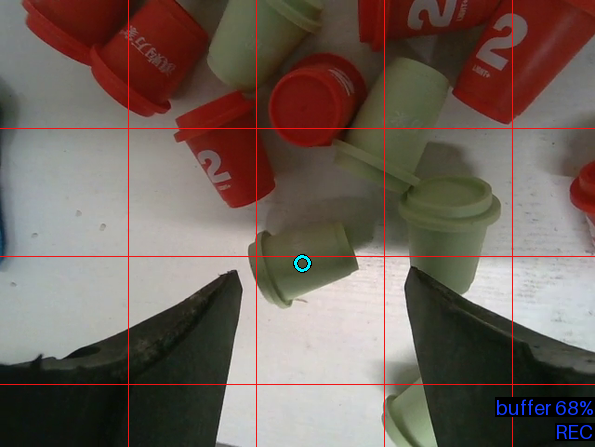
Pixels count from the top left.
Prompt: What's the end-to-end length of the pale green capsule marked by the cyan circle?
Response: Approx. 4.2 cm

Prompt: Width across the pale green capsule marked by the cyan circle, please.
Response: Approx. 2.7 cm

